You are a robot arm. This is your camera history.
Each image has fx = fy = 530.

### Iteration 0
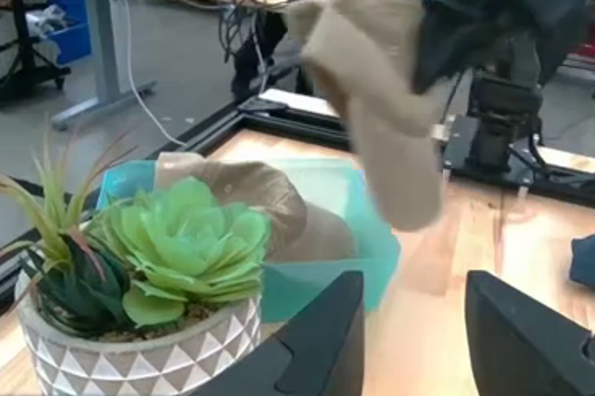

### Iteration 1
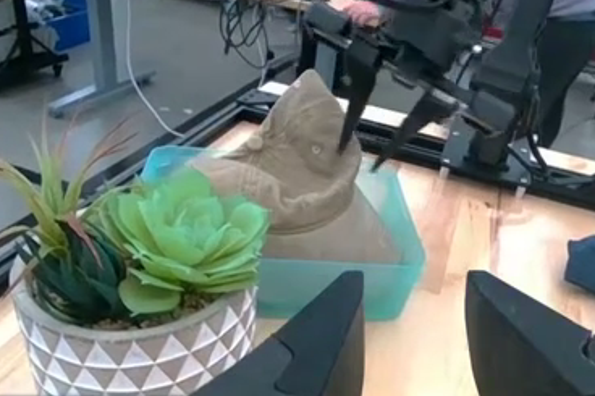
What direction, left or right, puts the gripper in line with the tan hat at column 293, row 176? Left.
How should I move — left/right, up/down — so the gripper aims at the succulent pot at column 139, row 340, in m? Left 0.123 m, then down 0.092 m.
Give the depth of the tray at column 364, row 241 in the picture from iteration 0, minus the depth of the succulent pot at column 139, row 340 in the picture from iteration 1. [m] 0.220 m.
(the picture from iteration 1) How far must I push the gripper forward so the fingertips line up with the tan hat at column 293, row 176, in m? 0.332 m.
